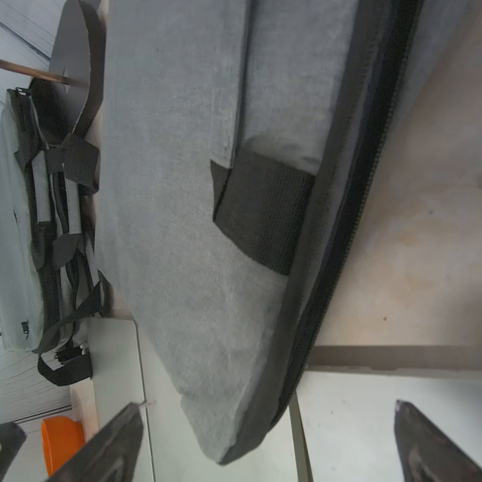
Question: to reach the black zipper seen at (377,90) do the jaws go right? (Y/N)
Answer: Y.

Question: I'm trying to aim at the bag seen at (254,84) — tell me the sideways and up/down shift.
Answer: 0.008 m to the left and 0.092 m up in the gripper frame.

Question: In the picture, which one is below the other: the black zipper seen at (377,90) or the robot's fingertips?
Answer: In the picture, the robot's fingertips are below the black zipper seen at (377,90).

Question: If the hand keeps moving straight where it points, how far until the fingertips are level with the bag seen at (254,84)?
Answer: Approximately 0.064 m.

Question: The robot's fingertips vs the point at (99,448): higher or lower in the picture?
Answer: The robot's fingertips are higher in the picture.

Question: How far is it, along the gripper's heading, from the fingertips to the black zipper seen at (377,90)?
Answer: The black zipper seen at (377,90) is 0.041 m ahead.

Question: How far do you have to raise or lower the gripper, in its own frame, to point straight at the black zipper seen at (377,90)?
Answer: About 0.090 m up.

